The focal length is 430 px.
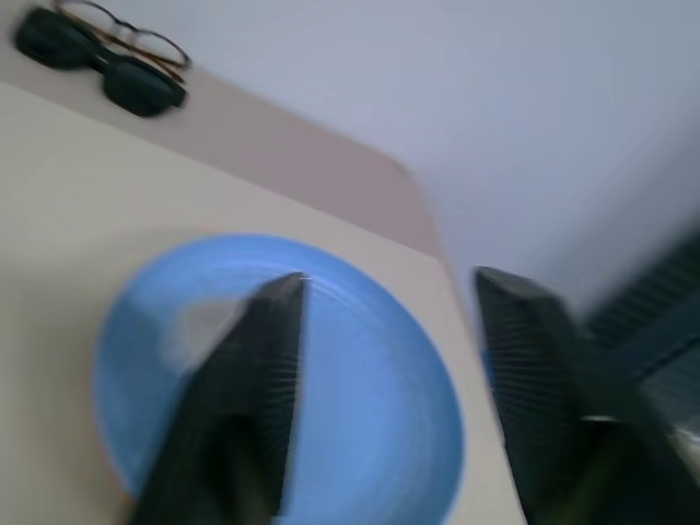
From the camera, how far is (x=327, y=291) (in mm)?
281

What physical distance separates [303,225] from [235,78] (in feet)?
0.811

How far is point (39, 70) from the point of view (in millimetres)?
344

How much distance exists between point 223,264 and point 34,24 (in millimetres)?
288

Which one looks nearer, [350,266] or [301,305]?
[301,305]

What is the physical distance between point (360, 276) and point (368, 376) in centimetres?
7.0

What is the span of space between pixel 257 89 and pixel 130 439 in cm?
44.5

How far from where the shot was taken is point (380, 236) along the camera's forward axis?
0.413 metres

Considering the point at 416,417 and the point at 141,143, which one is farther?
the point at 141,143

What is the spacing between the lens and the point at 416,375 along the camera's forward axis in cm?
26.4

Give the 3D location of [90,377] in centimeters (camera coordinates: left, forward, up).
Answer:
(10.3, 17.6, -4.8)

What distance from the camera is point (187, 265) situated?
24.3 centimetres

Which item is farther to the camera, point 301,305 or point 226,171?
point 226,171

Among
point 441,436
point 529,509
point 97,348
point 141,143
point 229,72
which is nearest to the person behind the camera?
point 529,509

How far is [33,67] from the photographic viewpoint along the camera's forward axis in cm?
34.4

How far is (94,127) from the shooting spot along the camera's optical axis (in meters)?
0.324

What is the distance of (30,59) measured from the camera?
350 mm

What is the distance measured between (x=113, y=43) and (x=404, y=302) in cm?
38.8

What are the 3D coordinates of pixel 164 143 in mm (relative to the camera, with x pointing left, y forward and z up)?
(144, 352, 96)

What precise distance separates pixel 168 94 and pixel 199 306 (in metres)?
0.251

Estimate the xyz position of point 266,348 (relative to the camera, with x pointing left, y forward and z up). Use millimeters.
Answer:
(12, 68, -14)

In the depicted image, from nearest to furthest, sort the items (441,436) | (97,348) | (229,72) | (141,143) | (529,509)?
(529,509), (97,348), (441,436), (141,143), (229,72)

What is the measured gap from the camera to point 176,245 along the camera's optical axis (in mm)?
268
